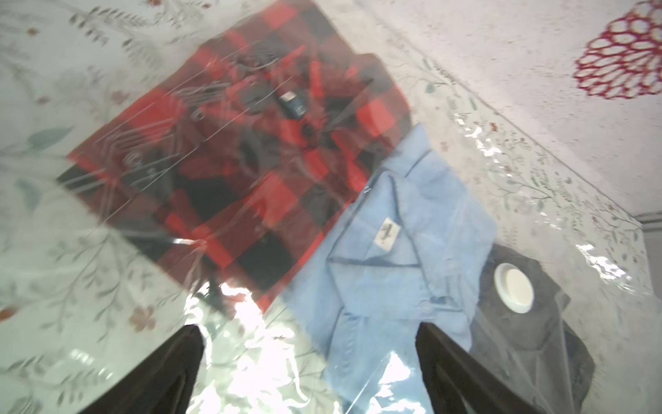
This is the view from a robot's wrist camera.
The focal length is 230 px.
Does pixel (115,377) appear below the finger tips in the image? Yes.
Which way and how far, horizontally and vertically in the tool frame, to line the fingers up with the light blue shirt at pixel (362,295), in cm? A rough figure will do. Right 5 cm, then down 10 cm.
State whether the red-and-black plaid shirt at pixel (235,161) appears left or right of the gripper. Left.
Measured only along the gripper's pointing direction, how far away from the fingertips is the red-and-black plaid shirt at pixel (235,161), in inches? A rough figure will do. 6 in.
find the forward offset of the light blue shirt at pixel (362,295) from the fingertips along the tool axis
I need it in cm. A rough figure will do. 11 cm.
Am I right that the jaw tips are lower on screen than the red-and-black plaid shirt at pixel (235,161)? Yes.
